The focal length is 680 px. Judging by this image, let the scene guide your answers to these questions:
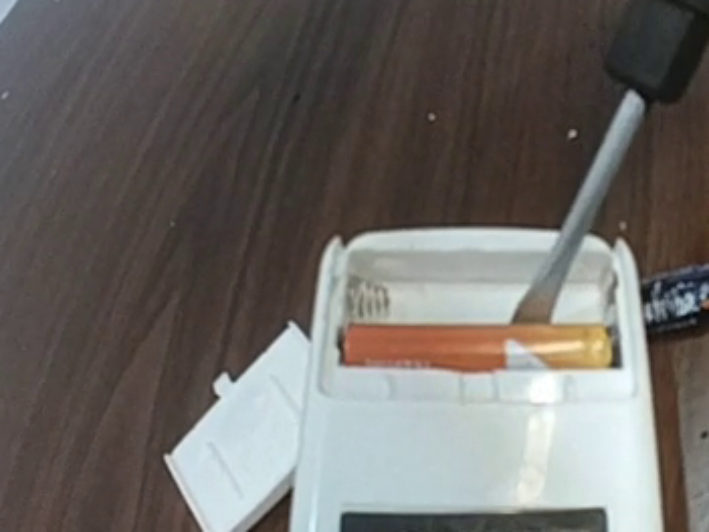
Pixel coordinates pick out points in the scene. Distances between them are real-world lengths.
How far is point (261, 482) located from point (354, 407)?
58mm

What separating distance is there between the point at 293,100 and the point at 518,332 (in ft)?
0.460

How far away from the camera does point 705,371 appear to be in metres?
0.111

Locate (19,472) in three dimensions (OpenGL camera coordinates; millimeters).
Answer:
(-113, -67, -203)

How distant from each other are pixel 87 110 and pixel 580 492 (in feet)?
0.984

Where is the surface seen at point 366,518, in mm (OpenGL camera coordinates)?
(1, -35, -90)

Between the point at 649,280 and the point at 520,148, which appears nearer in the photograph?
the point at 649,280

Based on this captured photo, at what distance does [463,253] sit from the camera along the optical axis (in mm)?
117

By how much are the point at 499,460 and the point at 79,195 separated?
231 mm

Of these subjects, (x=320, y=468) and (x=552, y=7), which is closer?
(x=320, y=468)

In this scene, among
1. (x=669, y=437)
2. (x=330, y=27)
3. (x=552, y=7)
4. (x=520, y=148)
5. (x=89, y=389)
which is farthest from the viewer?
(x=330, y=27)

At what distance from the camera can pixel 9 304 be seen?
0.853ft

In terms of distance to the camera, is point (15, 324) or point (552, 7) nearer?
point (552, 7)

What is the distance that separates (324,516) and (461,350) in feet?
0.111

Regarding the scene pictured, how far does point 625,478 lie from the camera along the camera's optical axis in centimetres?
8.7

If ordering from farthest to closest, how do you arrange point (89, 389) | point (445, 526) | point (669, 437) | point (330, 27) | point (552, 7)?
point (330, 27)
point (89, 389)
point (552, 7)
point (669, 437)
point (445, 526)

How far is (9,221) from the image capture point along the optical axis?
302mm

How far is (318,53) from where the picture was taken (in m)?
0.229

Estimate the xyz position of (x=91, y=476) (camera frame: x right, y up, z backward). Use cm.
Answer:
(-7.7, -6.0, -18.2)

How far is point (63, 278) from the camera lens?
0.801ft

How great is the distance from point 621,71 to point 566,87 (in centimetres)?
7.7

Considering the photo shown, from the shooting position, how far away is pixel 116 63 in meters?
0.327

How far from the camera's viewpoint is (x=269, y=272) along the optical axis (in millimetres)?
184
